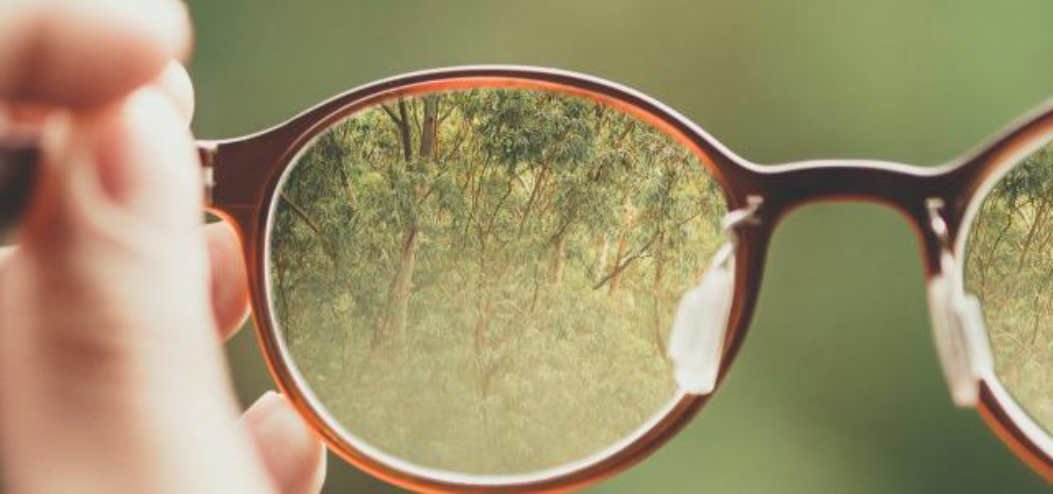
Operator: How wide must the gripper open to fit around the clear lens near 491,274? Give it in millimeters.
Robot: It measures about 48 mm.
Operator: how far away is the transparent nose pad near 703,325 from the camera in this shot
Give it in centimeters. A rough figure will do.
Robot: Somewhere near 12 cm.
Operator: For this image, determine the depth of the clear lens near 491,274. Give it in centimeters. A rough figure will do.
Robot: Maybe 14 cm.
